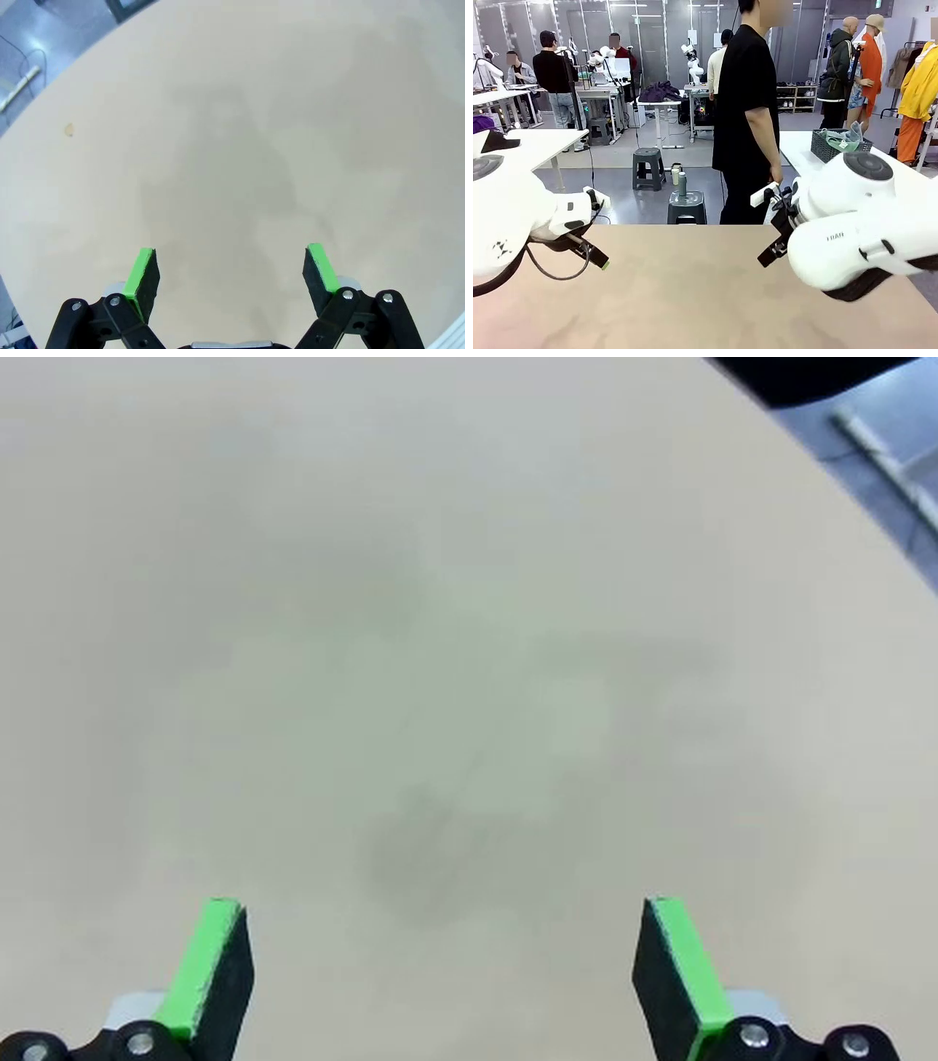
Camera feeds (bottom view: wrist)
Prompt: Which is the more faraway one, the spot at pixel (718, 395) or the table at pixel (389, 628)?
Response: The spot at pixel (718, 395)

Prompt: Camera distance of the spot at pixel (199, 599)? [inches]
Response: 11.0 in

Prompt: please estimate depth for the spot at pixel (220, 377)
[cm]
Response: 29.3 cm

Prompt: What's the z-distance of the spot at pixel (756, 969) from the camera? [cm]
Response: 31.6 cm

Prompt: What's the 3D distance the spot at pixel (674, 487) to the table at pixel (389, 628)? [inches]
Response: 6.6 in

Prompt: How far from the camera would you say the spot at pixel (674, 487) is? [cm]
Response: 33.9 cm

